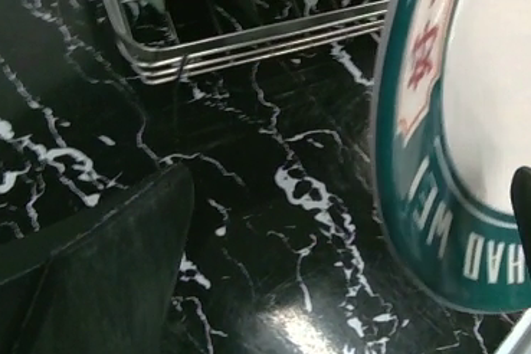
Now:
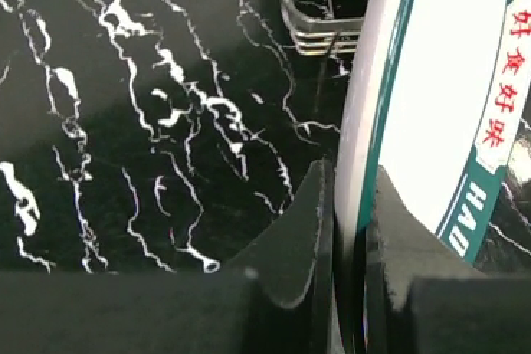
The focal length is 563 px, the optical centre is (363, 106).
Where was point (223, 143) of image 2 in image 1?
[76, 198]
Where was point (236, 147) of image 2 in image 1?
[92, 199]
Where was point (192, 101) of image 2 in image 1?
[28, 158]
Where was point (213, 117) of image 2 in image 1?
[58, 171]
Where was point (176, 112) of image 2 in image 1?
[10, 175]
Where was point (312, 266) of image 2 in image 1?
on the gripper
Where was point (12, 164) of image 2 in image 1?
out of view
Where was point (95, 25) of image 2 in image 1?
out of view
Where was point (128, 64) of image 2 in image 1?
out of view
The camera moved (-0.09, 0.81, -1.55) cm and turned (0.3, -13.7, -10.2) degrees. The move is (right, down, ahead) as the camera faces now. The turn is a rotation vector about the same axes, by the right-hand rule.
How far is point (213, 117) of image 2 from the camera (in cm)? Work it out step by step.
Same point in image 1: (58, 171)
Lens distortion: small
Corrected for the turn = (58, 171) rotated by (-0.3, 13.7, 10.2) degrees = (208, 129)
Parallax in y = 129 - 117 = 12 px
Pixels from centre = 129 - 106 = 23 px
Depth = (focal length · move down - pixels from centre · move ahead) / parallax = (563 · 0.81 - 23 · (-1.55)) / 12 = (456.03 - (-35.65)) / 12 = 491.68 / 12 = 41.0 cm
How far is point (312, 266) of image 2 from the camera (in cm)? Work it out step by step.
Same point in image 1: it moves with the camera, so can't triangulate
Estimated depth ≈ 8.9 cm
